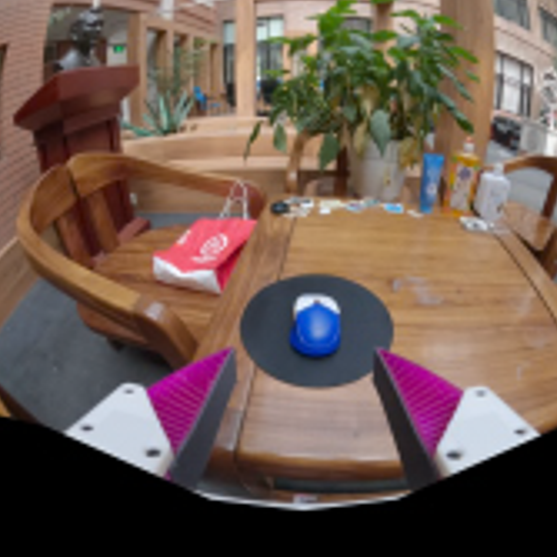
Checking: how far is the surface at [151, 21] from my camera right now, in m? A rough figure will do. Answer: 3.35 metres
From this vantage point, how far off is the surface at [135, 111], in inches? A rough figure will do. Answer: 171 inches
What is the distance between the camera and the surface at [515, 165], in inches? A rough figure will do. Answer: 44 inches
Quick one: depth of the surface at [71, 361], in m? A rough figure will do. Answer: 0.97 metres
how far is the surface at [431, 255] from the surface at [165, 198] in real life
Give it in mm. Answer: 2032 millimetres
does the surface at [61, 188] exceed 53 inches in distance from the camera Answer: no
